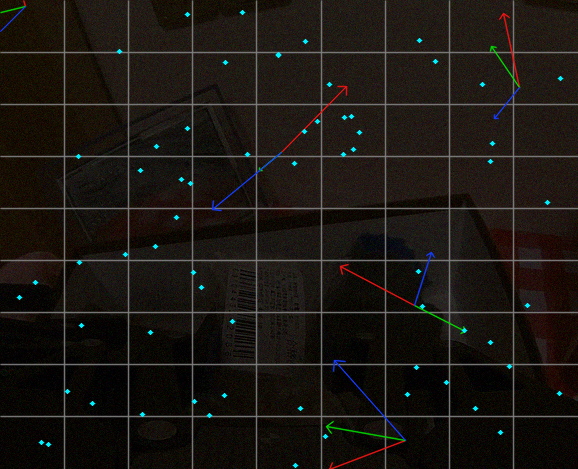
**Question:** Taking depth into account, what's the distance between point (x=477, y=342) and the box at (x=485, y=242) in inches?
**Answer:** Roughly 3.3 inches.

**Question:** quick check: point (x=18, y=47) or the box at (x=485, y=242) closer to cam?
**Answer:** Closer: the box at (x=485, y=242)

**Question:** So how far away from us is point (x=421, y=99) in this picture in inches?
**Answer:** Looks like 13.6 inches.

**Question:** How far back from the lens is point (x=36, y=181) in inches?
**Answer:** Somewhere near 16.1 inches.

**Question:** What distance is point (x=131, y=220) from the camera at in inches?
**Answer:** Maybe 15.5 inches.

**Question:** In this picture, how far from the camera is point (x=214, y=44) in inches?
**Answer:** 15.2 inches, roughly.

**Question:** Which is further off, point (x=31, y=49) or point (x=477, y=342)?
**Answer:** It would be point (x=31, y=49).

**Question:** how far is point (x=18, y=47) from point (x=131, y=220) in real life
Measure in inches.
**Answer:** Approximately 10.6 inches.

